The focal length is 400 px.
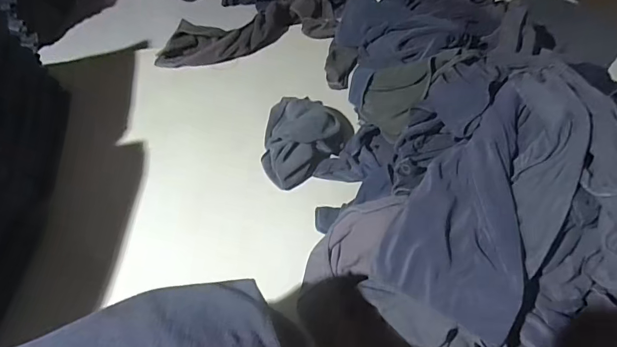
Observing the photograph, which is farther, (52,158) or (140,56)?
(140,56)

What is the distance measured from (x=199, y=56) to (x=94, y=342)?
31.33 inches

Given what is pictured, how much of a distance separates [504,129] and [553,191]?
11.5 centimetres

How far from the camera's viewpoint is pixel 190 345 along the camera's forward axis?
14.05 inches

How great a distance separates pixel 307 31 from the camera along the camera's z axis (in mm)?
1103

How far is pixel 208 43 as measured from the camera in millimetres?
1012

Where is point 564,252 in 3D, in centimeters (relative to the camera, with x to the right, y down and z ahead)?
(35.2, 10.9, 54.5)

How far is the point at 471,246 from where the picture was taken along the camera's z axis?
1.843 ft

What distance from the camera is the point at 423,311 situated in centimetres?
53.3

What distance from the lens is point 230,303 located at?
15.98 inches

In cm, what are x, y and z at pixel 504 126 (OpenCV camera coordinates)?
(29.3, -7.0, 59.1)

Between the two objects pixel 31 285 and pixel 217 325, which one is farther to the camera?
pixel 31 285

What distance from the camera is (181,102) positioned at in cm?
92.9

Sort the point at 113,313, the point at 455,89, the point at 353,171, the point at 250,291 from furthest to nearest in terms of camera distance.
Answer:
the point at 353,171 → the point at 455,89 → the point at 250,291 → the point at 113,313

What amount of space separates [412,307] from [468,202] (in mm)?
179

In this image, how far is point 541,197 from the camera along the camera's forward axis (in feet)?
1.75

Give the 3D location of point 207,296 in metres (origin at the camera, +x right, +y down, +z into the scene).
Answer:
(-0.103, 0.126, 0.405)

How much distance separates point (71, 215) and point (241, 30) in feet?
1.97

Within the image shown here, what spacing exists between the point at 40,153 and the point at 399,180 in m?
0.66

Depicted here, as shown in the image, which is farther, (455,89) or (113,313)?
(455,89)

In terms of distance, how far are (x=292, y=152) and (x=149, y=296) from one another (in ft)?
1.35

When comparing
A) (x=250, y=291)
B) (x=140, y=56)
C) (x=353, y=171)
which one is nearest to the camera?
(x=250, y=291)

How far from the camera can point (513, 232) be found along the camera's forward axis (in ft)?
1.78
